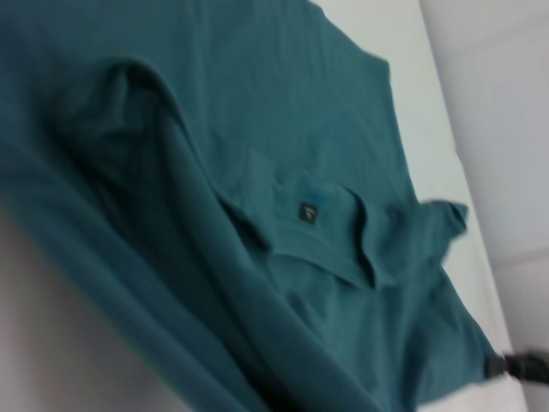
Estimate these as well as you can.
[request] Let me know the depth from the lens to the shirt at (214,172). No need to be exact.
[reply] About 12 inches.
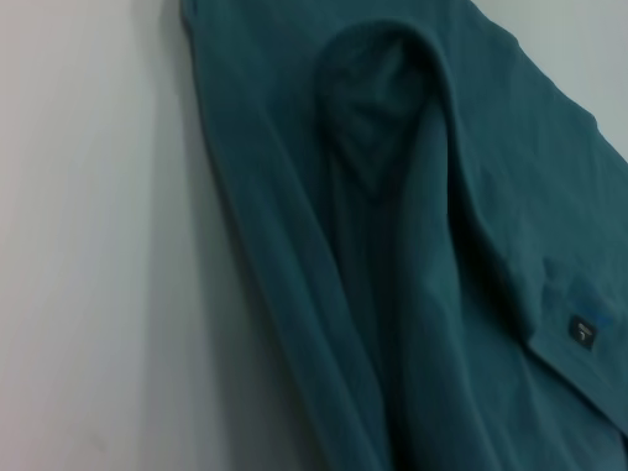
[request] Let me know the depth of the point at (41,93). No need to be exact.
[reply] About 8 inches.
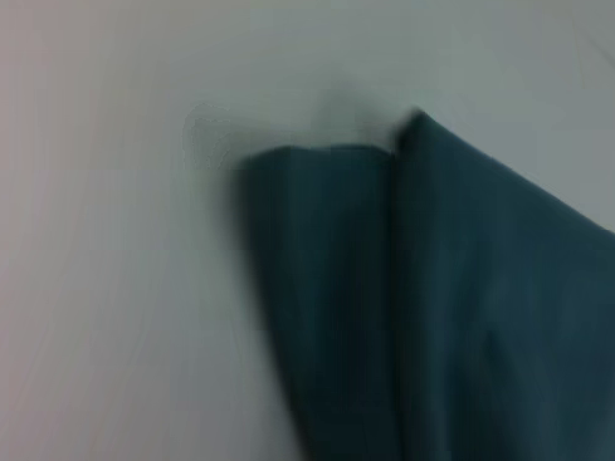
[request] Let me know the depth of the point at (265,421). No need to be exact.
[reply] About 7 inches.
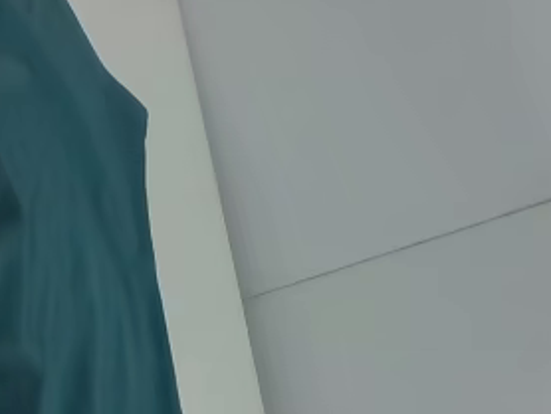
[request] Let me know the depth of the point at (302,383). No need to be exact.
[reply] About 41 inches.
